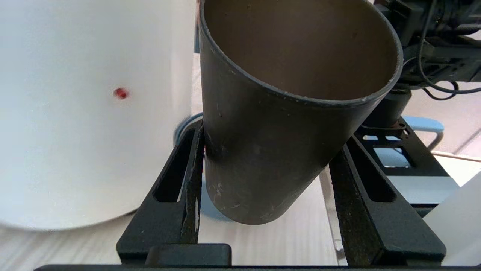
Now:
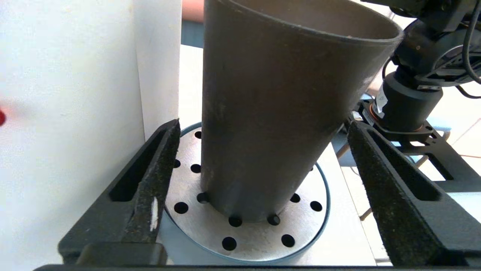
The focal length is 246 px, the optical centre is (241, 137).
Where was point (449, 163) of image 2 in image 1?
[416, 155]
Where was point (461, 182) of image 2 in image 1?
[422, 169]
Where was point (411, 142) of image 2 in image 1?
[386, 137]
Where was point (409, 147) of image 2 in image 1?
[385, 141]
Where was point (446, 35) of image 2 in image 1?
[405, 48]
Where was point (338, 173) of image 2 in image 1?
hidden
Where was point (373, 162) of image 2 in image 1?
on the gripper
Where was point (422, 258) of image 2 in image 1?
on the gripper
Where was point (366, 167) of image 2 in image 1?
on the gripper
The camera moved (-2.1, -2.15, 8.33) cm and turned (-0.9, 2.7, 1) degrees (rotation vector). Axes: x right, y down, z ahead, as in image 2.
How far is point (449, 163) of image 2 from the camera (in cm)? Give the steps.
In image 1: (416, 155)
Lens distortion: small
With the camera's turn undone = (416, 155) rotated by (0.9, -2.7, -1) degrees = (399, 148)
Shift in x = 399 - 449 = -50 px
Pixels from centre = 399 - 241 = 158 px
Depth = (focal length × move right - pixels from centre × move ahead) / shift = (246 × (-2.1) - 158 × 8.33) / (-50) = (-516.6 - 1316.14) / (-50) = -1832.74 / (-50) = 36.7 cm
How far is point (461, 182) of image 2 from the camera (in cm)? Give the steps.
In image 1: (422, 169)
Lens distortion: small
With the camera's turn undone = (422, 169) rotated by (0.9, -2.7, -1) degrees = (405, 161)
Shift in x = 405 - 461 = -56 px
Pixels from centre = 405 - 241 = 164 px
Depth = (focal length × move right - pixels from centre × move ahead) / shift = (246 × (-2.1) - 164 × 8.33) / (-56) = (-516.6 - 1366.12) / (-56) = -1882.72 / (-56) = 33.6 cm
